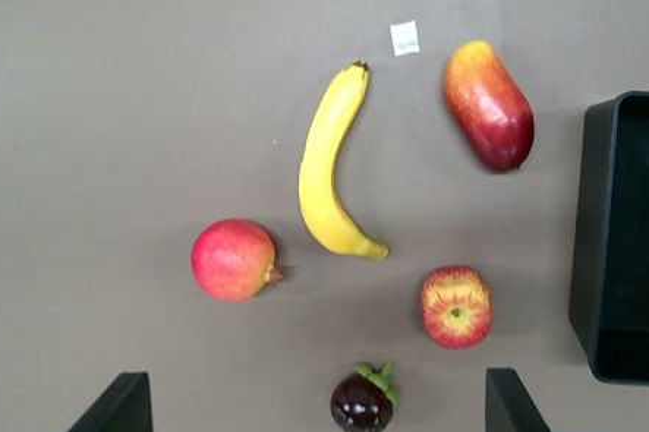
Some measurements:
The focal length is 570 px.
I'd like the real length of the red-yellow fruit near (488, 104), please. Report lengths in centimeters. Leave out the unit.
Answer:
11
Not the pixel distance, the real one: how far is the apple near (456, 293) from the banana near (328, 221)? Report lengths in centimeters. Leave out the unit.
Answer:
13
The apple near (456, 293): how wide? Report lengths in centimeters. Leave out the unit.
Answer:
6
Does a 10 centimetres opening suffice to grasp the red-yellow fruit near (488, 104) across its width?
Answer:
Yes.
